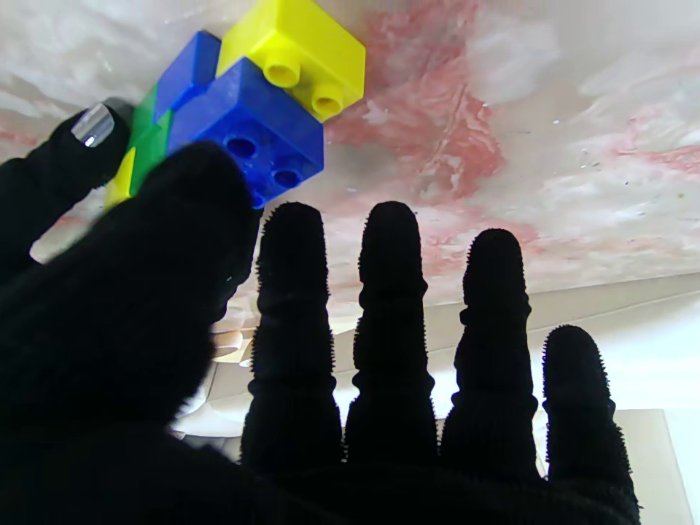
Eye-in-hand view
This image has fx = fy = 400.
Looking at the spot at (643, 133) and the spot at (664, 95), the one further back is the spot at (643, 133).
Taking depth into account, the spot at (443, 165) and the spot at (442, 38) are 8.0 centimeters apart.
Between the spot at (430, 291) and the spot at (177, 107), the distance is 36.1 centimeters.
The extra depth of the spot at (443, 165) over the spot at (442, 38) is 7.4 centimeters.
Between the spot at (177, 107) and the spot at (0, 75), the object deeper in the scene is the spot at (0, 75).
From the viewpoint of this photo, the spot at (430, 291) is 44.9 centimeters away.
